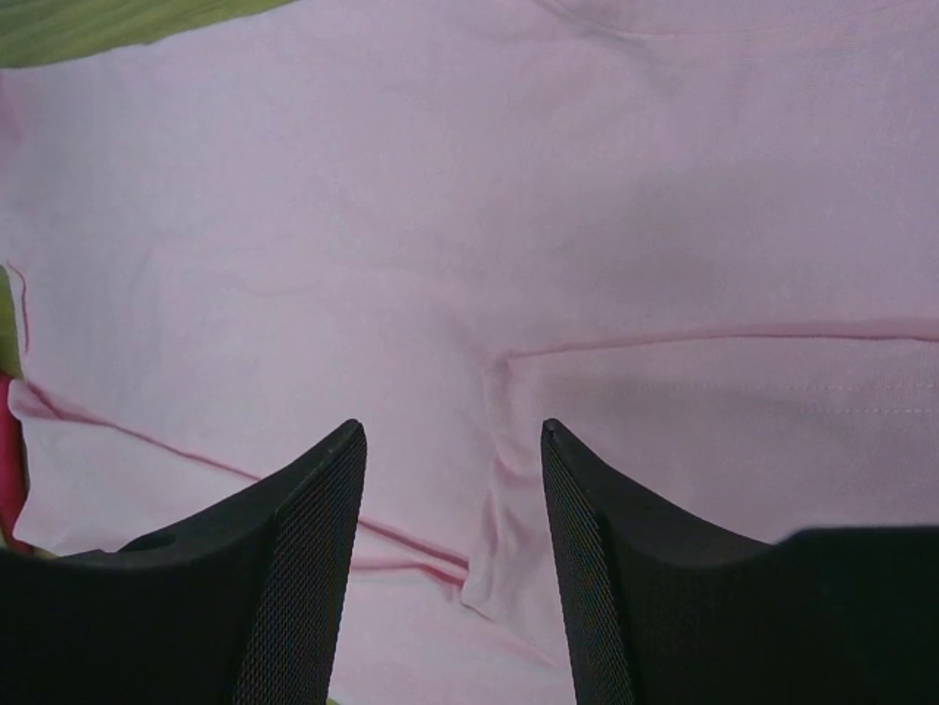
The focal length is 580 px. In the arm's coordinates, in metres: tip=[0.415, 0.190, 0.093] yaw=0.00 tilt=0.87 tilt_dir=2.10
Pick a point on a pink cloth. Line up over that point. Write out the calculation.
Pink cloth: pixel (448, 223)
Going straight down, the gripper lands at: (561, 381)
Gap right in the image ≈ -0.047 m
Gap up in the image ≈ 0.059 m
Image right, in the arm's axes = (cos(yaw), sin(yaw)) = (cos(0.00), sin(0.00)) = (1.000, 0.000)
Image up, in the arm's axes = (-sin(yaw), cos(yaw)) = (0.000, 1.000)
Move = gap right × image right + gap up × image up = -0.047 × (1.000, 0.000) + 0.059 × (0.000, 1.000) = (-0.047, 0.059) m
New position = tip + move = (0.415, 0.190) + (-0.047, 0.059) = (0.368, 0.249) m
Length of the move = √((-0.047)² + 0.059²) = 0.075 m
Lined up to begin with (within 0.02 m)? 0.075 ≥ 0.02, so no
